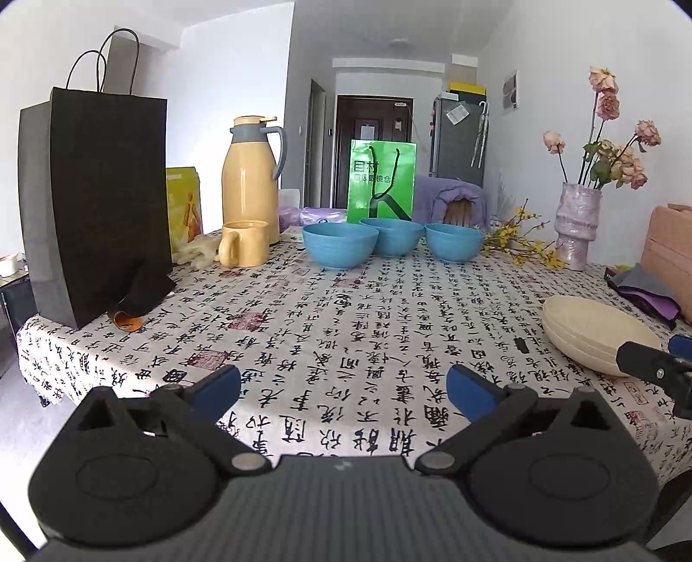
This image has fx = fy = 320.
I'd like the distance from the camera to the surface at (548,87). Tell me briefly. Maybe 138.7 centimeters.
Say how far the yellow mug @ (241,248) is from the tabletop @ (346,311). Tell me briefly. Around 26.4 centimeters.
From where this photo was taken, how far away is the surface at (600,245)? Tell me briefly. The surface at (600,245) sits about 102.9 centimeters away.
